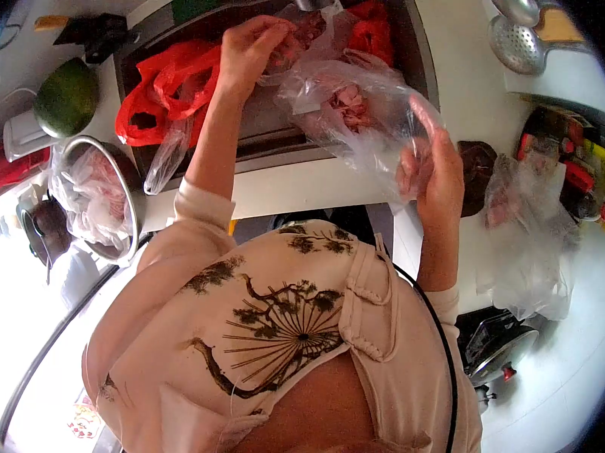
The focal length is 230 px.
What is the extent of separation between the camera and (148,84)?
0.308m

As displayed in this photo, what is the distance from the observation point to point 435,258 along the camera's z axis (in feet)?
0.834

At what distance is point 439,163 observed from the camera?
0.201 metres

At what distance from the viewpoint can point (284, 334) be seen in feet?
0.558

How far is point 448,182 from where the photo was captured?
20.0 centimetres

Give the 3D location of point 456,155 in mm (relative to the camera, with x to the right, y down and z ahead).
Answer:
(168, -76, 201)

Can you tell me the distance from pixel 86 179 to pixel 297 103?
527 millimetres

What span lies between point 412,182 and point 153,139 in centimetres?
42.7

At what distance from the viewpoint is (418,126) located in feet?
0.736

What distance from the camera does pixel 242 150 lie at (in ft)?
1.931

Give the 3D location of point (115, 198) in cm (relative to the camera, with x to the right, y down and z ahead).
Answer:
(-44.2, -7.0, 41.8)

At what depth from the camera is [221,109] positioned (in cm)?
23.8

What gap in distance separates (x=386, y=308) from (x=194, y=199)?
0.882 feet

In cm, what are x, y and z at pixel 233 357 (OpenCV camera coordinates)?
(-4.8, 9.4, 14.2)

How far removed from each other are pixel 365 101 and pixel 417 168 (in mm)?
272

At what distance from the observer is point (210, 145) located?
0.264 meters
